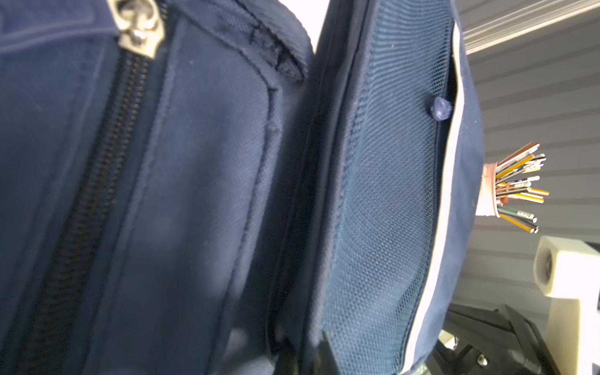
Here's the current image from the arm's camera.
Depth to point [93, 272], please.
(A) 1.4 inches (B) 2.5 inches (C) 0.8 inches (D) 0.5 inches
B
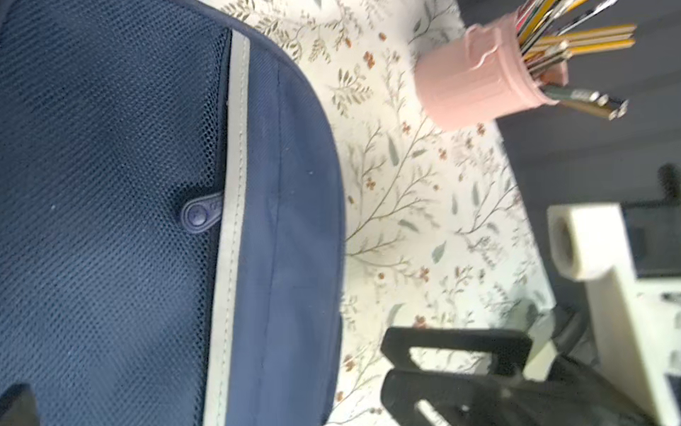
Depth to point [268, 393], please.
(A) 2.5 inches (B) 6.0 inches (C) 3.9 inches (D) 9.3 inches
D
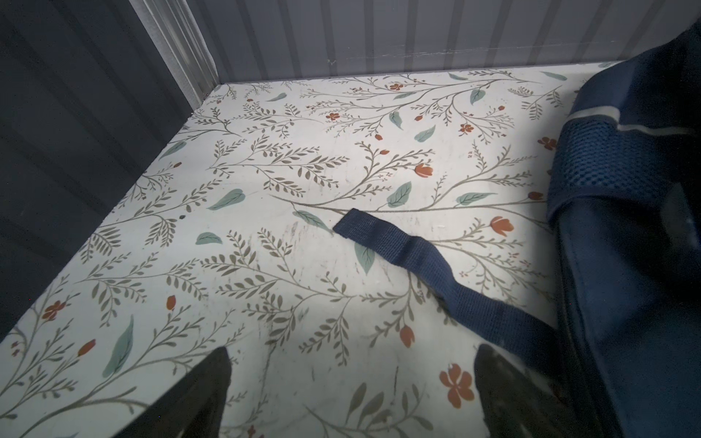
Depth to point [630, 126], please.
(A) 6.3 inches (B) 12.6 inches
A
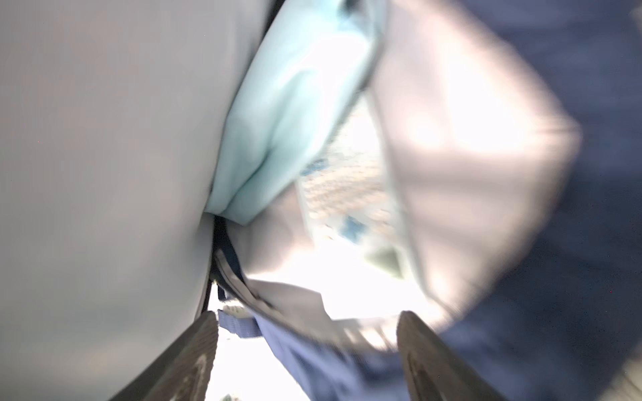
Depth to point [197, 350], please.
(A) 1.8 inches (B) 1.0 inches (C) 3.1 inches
C
